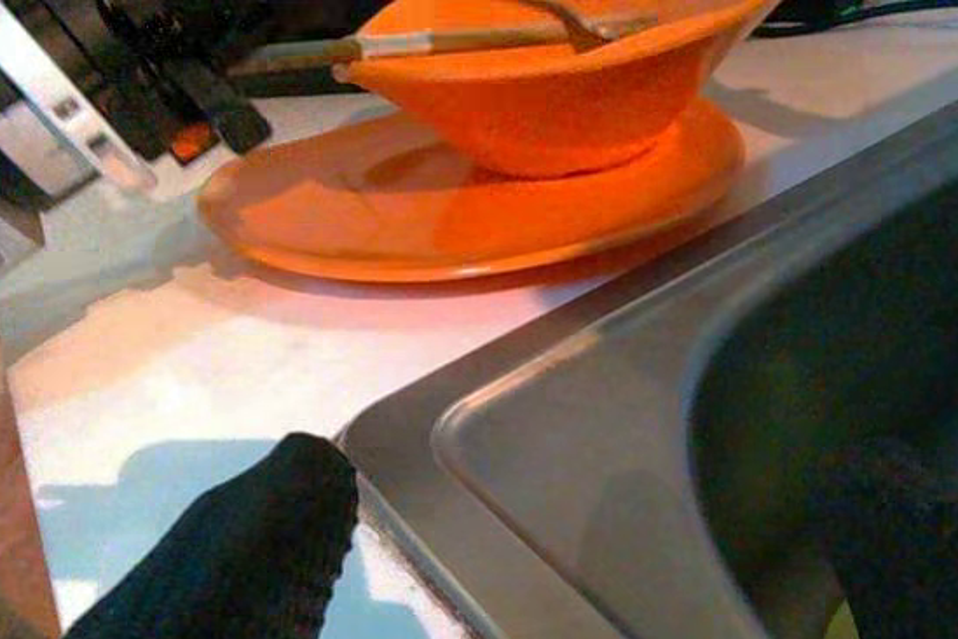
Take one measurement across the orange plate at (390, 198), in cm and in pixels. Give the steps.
Real span ≈ 21.3 cm
Opposite edges: (199, 207), (727, 183)
Span in the image = √((727 - 199)² + (207 - 183)²) = 529 px
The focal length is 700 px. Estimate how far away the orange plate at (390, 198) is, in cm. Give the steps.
Depth = focal length · real span / span in the image = 700 · 21.3 / 529 = 28.2 cm
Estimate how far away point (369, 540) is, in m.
0.159
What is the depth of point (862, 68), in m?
0.375
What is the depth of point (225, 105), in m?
0.206
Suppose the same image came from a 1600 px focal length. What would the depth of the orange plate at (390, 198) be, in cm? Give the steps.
Depth = focal length · real span / span in the image = 1600 · 21.3 / 529 = 64.4 cm
